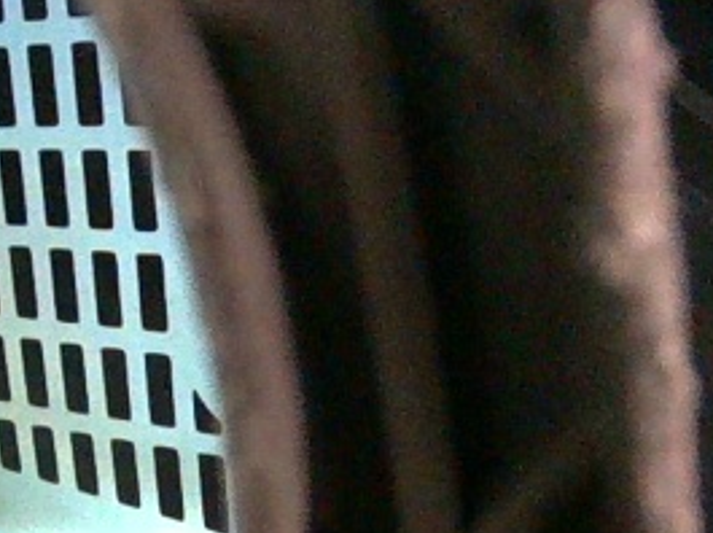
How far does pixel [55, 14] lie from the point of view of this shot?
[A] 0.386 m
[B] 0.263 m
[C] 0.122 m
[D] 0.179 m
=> [B] 0.263 m
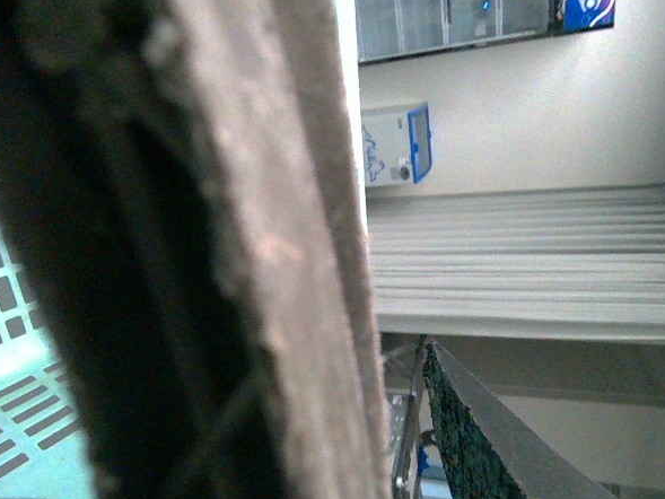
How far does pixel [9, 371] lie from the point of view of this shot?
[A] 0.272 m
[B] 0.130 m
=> [A] 0.272 m
